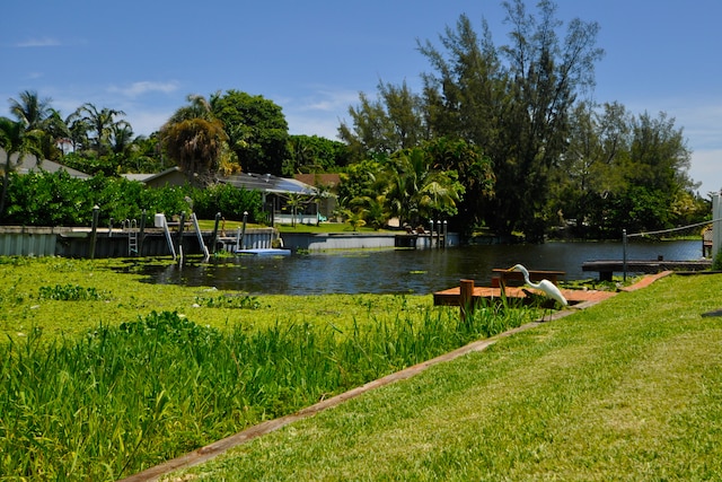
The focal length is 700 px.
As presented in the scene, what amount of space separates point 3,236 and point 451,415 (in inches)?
1095

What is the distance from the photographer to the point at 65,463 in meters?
4.79

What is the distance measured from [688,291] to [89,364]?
33.5 feet

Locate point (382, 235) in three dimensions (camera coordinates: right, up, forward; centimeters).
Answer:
(158, 40, 5028)

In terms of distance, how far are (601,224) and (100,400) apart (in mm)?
75741

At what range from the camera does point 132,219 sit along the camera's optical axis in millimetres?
38000

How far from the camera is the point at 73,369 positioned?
6.32 meters

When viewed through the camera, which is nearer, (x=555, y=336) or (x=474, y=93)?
(x=555, y=336)

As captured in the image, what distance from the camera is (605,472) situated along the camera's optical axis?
394cm

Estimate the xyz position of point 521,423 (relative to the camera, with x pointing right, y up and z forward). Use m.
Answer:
(1.12, -1.27, 4.89)

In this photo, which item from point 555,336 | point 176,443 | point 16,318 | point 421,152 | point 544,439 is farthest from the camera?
point 421,152

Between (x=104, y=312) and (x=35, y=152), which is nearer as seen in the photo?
(x=104, y=312)

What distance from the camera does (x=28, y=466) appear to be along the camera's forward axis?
4934 millimetres

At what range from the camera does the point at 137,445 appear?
4.93 meters

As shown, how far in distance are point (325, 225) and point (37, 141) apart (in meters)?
26.7

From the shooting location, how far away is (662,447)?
4195 millimetres

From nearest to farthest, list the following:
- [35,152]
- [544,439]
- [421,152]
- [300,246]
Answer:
[544,439] < [35,152] < [300,246] < [421,152]

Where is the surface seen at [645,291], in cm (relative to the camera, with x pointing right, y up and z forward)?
(558, -99, 1374)

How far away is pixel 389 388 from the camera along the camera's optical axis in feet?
21.6

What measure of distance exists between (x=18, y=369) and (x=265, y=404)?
2.14 meters

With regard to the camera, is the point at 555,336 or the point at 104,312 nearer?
the point at 555,336

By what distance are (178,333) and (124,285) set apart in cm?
1265

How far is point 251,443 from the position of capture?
5277 millimetres
